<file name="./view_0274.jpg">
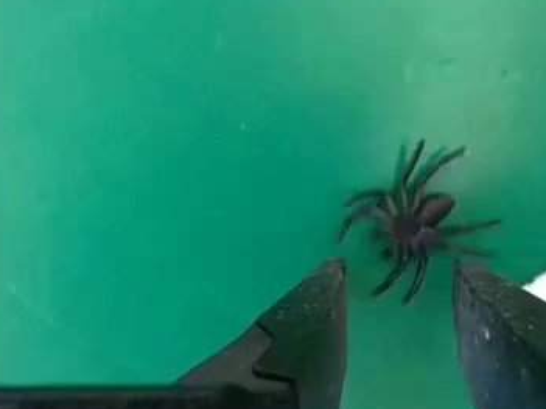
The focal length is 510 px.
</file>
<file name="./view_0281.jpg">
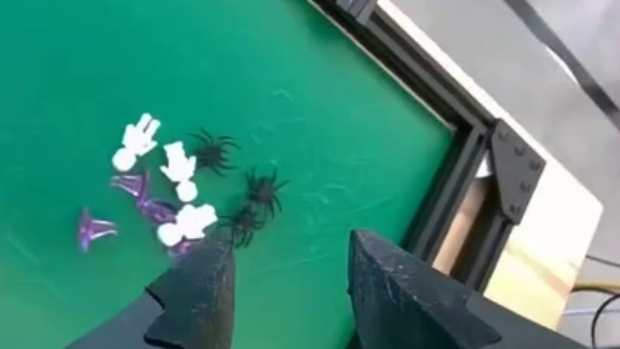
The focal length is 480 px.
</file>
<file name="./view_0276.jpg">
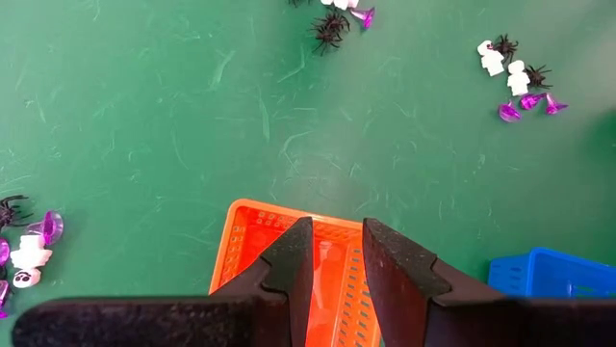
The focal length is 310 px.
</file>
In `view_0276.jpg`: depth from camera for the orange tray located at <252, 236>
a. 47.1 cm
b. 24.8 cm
b
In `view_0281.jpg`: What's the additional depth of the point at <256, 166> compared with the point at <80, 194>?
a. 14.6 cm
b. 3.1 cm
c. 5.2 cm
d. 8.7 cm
c
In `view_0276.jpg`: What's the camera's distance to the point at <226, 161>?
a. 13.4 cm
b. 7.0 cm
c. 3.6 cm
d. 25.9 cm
d
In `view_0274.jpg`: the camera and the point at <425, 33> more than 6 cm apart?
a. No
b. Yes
b
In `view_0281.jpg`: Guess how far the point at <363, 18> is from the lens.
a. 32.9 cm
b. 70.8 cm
a
